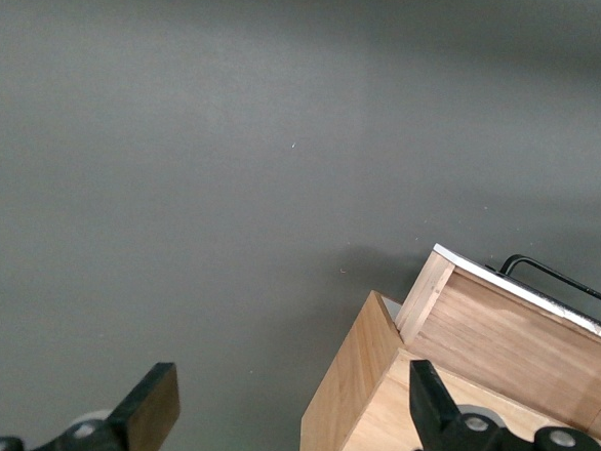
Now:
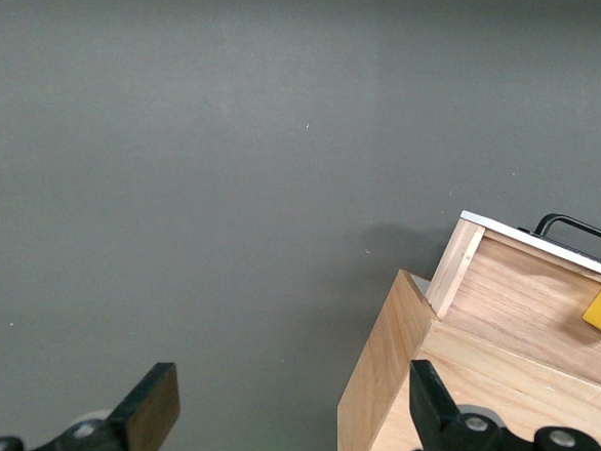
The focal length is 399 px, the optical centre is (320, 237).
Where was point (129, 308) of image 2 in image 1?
[99, 310]
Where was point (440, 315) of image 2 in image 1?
[407, 342]
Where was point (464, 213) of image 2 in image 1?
[436, 247]
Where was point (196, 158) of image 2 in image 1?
[179, 167]
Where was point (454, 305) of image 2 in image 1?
[422, 333]
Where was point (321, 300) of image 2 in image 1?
[293, 315]
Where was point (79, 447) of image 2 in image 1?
on the gripper
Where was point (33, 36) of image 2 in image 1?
[18, 28]
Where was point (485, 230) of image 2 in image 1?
[455, 267]
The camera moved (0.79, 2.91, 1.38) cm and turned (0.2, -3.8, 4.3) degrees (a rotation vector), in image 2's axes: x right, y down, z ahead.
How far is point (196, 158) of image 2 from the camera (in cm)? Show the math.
Match in image 1: (179, 167)
Lens distortion: small
With the camera's turn undone = (179, 167) rotated by (-0.2, 3.8, -4.3) degrees = (204, 179)
Disparity in y = 179 - 158 = 21 px
Pixels from centre = 179 - 237 = -58 px
Depth = (focal length * move down - pixels from centre * move ahead) / disparity = (399 * 2.91 - (-58) * 1.38) / 21 = (1161.09 - (-80.04)) / 21 = 1241.13 / 21 = 59.1 cm
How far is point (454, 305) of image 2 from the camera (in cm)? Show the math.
Match in image 1: (422, 333)
Lens distortion: small
With the camera's turn undone = (422, 333) rotated by (-0.2, 3.8, -4.3) degrees = (458, 327)
Disparity in y = 327 - 305 = 22 px
Pixels from centre = 327 - 237 = 90 px
Depth = (focal length * move down - pixels from centre * move ahead) / disparity = (399 * 2.91 - 90 * 1.38) / 22 = (1161.09 - 124.2) / 22 = 1036.89 / 22 = 47.1 cm
